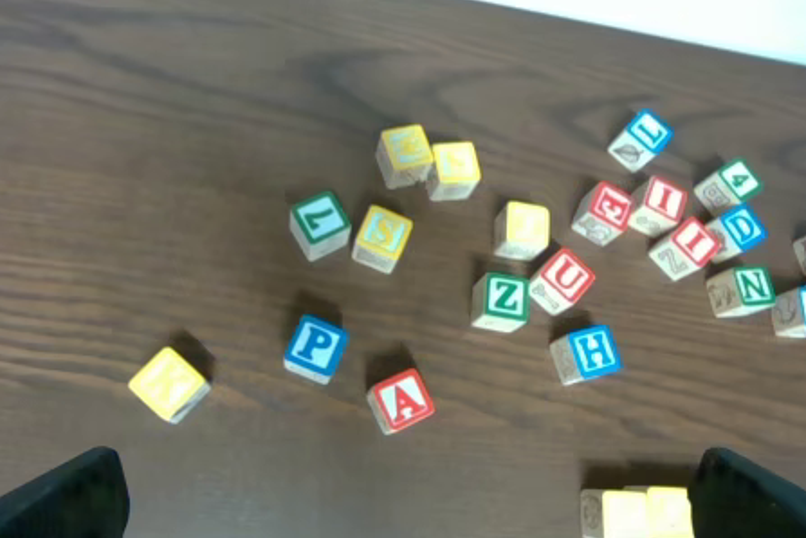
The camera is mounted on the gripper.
**Question:** Is the width of the yellow cube seen at column 170, row 385 larger than 1.8 cm?
**Answer:** yes

**Question:** If the yellow cube seen at column 170, row 385 were picked up and set down at the yellow-topped cube seen at column 455, row 177, which way would it have moved across the image: left or right?
**Answer:** right

**Question:** In the robot's view, is the yellow-topped cube seen at column 455, row 177 narrower than 5.5 cm?
**Answer:** yes

**Question:** What vertical direction in the picture is the yellow cube seen at column 170, row 385 from the yellow-topped cube seen at column 455, row 177, up or down?
**Answer:** down

